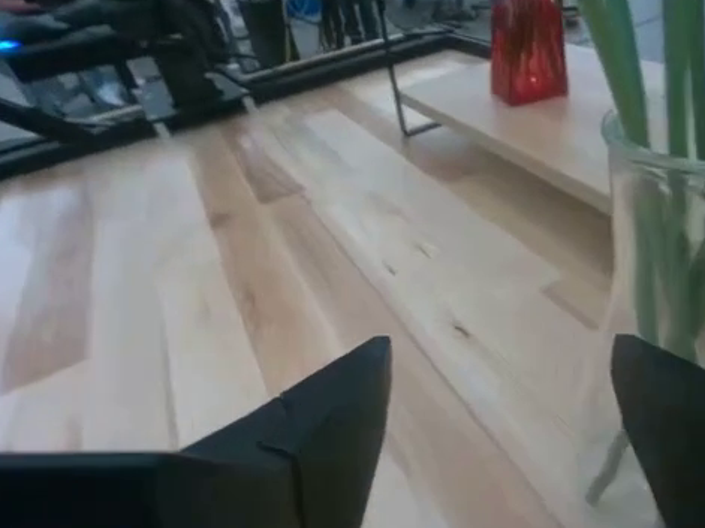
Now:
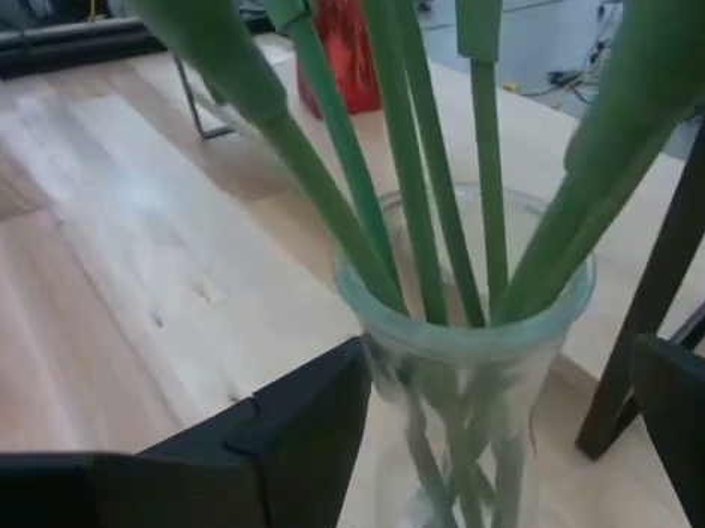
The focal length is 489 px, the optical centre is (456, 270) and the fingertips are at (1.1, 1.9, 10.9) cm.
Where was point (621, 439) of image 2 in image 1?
out of view
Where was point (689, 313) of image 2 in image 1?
out of view
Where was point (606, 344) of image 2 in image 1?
out of view
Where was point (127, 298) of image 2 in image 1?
[365, 253]
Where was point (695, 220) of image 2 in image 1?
out of view
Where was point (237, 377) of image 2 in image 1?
[458, 311]
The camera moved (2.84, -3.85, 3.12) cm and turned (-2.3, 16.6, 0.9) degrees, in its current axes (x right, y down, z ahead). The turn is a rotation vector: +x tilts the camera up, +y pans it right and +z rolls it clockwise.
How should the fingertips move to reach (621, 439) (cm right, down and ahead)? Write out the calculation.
In image 1: out of view, so can't triangulate
Estimated depth ≈ 21.8 cm
Right of the camera = (x − centre x) × depth / focal length = (621 − 456) × 21.8 / 489 = 7.4 cm
Down from the camera = (y − centre y) × depth / focal length = (439 − 270) × 21.8 / 489 = 7.5 cm
Offset = (right, down, depth) − fingertips = (7.4, 7.5, 21.8) − (1.1, 1.9, 10.9) = (6.3, 5.6, 10.9) cm
Is that point where the fingertips would close? no
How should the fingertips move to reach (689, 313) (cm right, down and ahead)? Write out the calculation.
In image 1: out of view, so can't triangulate
Estimated depth ≈ 21.9 cm
Right of the camera = (x − centre x) × depth / focal length = (689 − 456) × 21.9 / 489 = 10.4 cm
Down from the camera = (y − centre y) × depth / focal length = (313 − 270) × 21.9 / 489 = 1.9 cm
Offset = (right, down, depth) − fingertips = (10.4, 1.9, 21.9) − (1.1, 1.9, 10.9) = (9.3, 0.0, 11.0) cm
Is that point where the fingertips would close? no
